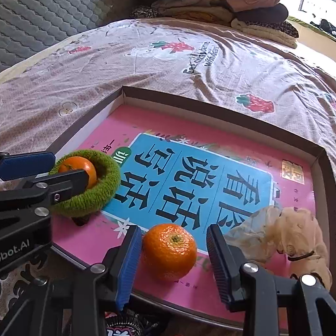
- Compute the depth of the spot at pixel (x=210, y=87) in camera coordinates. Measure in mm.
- Approximately 331 mm.
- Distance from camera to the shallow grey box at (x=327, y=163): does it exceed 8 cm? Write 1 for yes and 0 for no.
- 1
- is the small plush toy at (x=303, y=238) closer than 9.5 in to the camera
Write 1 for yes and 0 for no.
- 1
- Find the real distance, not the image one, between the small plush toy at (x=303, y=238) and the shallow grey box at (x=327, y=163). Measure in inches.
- Approximately 5.7 in.
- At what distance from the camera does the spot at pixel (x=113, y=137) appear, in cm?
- Approximately 23.6 cm.
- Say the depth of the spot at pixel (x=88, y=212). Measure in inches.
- Approximately 6.2 in.
